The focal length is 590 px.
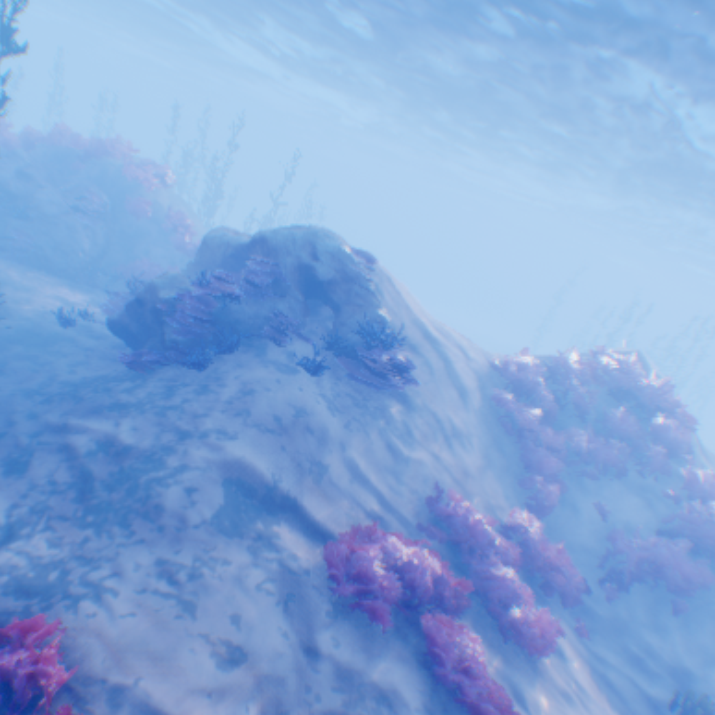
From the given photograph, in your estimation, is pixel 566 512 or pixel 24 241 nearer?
pixel 566 512

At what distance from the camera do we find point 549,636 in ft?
31.0

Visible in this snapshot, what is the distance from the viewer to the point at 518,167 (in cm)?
4440

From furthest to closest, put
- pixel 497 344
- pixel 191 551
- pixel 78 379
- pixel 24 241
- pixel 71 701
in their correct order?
pixel 497 344 → pixel 24 241 → pixel 78 379 → pixel 191 551 → pixel 71 701

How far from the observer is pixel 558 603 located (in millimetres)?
12135

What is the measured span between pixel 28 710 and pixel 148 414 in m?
4.99

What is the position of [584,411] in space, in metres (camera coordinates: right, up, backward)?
(6.02, -1.51, -16.61)

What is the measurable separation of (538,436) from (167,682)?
11249 mm

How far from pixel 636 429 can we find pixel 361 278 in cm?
880

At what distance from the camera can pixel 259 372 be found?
11095 mm

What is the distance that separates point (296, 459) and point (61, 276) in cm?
1354

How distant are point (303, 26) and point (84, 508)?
2830 cm

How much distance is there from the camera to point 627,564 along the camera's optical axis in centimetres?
1357

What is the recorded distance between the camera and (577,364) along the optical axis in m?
17.5

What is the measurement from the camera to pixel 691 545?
1425cm

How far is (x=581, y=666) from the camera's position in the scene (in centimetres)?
1098

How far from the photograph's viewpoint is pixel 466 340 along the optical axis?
1601cm

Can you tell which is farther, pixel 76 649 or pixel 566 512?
pixel 566 512

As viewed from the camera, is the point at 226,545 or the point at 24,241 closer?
the point at 226,545

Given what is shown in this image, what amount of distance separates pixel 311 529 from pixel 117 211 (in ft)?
56.5

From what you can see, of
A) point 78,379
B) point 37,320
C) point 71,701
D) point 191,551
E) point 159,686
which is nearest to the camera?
point 71,701

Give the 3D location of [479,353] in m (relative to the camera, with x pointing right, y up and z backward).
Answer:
(3.10, 0.04, -15.88)

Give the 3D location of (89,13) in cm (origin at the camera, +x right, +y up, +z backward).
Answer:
(-2293, 2907, -4982)
